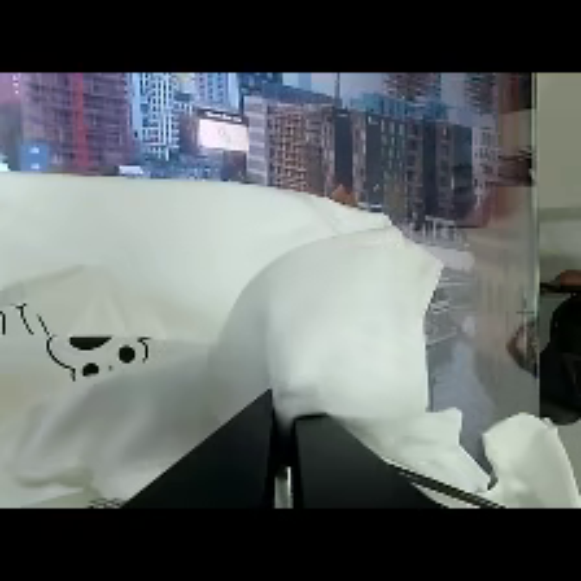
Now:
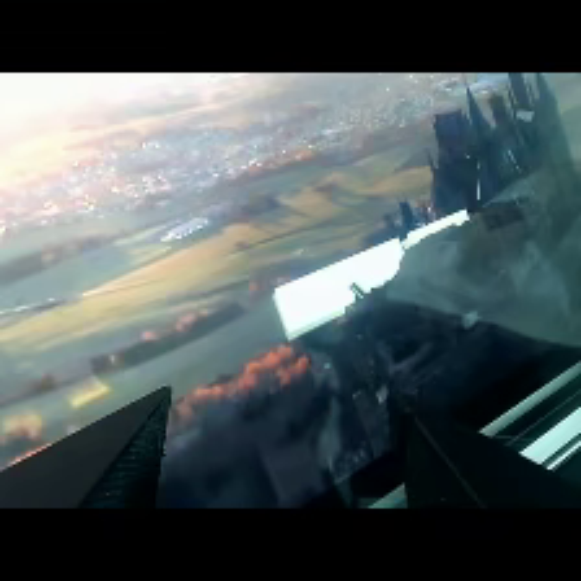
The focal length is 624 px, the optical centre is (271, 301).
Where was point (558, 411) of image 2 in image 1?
out of view
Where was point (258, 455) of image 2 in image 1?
out of view
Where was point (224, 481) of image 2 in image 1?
out of view
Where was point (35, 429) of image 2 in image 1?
out of view
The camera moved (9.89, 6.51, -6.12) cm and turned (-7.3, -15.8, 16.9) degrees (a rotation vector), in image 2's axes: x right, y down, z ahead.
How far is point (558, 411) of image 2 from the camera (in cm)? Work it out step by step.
In image 1: out of view, so can't triangulate
Depth by eye ≈ 67.3 cm
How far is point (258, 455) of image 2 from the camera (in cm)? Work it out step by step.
In image 1: out of view, so can't triangulate
Depth by eye ≈ 48.8 cm
